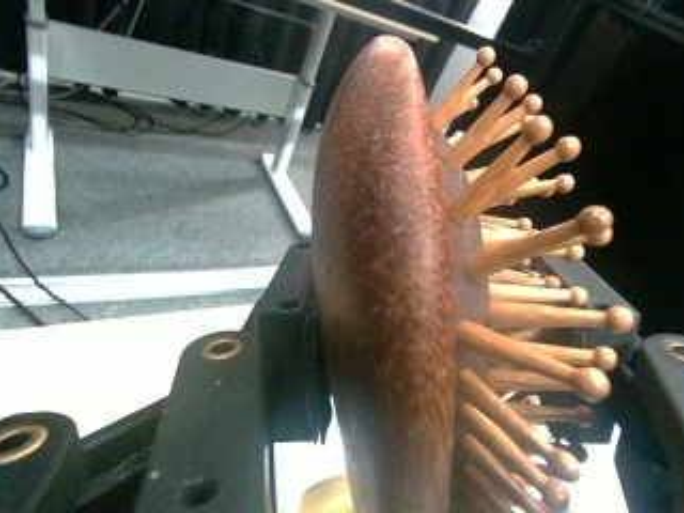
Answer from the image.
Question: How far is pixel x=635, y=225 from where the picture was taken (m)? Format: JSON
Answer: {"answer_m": 1.023}

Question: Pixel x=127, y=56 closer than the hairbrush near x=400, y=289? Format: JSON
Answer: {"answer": false}

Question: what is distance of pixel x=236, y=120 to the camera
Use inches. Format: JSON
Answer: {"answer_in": 81.8}

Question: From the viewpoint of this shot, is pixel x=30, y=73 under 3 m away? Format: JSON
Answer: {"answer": true}

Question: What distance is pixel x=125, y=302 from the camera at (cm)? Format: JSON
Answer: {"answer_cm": 117.8}

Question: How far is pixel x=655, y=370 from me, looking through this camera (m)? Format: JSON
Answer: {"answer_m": 0.065}

